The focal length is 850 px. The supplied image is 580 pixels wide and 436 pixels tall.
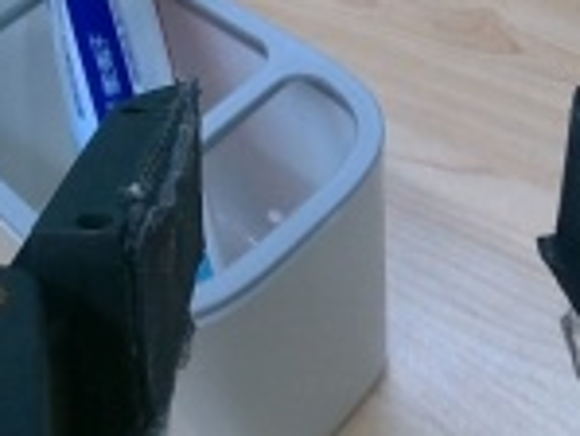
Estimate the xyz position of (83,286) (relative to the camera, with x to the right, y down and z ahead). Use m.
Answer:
(-0.018, 0.006, 0.074)

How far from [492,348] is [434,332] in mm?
19

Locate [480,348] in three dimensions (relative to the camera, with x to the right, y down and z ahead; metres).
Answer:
(0.061, 0.041, 0.274)

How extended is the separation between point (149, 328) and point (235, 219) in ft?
0.53

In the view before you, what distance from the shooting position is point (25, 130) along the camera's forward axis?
25.0 centimetres

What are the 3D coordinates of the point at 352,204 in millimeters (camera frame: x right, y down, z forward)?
(13, -3, 180)

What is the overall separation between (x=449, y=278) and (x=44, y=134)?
14.0 centimetres

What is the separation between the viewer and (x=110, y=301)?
0.07m

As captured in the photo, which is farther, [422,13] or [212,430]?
[422,13]

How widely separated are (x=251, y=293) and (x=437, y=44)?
210 mm

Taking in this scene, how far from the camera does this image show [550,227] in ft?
0.96

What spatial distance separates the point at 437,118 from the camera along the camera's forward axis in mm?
326

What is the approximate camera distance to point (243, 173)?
0.745 ft

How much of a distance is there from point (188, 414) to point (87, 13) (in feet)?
0.33

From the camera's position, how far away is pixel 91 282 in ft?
0.24

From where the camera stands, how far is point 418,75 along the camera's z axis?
0.34 meters

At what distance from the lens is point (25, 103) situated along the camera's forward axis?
246 millimetres

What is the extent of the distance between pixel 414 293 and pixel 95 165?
0.21m

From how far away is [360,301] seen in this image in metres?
0.22
